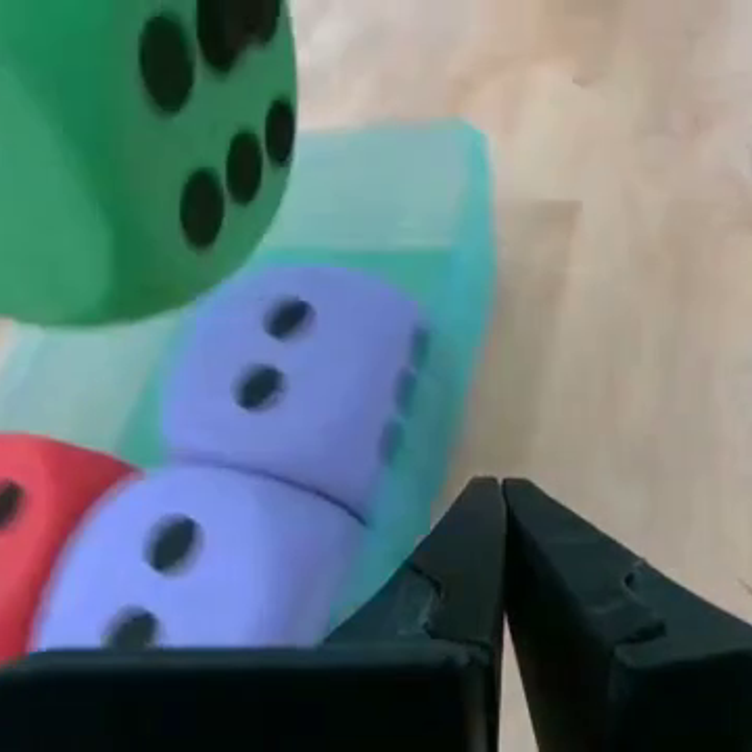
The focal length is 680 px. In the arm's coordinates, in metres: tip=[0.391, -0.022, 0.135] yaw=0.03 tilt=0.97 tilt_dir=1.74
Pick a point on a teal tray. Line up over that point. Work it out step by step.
Teal tray: pixel (391, 199)
Going straight down, the gripper lands at: (555, 675)
Offset right in the picture ≈ -0.053 m
Offset up in the picture ≈ 0.206 m
Picture right, in the arm's axes = (cos(yaw), sin(yaw)) = (cos(0.03), sin(0.03)) = (1.000, 0.030)
Picture up, in the arm's axes = (-sin(yaw), cos(yaw)) = (-0.030, 1.000)
Move = offset right × picture right + offset up × picture up = -0.053 × (1.000, 0.030) + 0.206 × (-0.030, 1.000) = (-0.059, 0.204) m
New position = tip + move = (0.391, -0.022) + (-0.059, 0.204) = (0.332, 0.182) m
Length of the move = √((-0.059)² + 0.204²) = 0.212 m
Lined up already (within 0.02 m)? 0.212 ≥ 0.02, so no
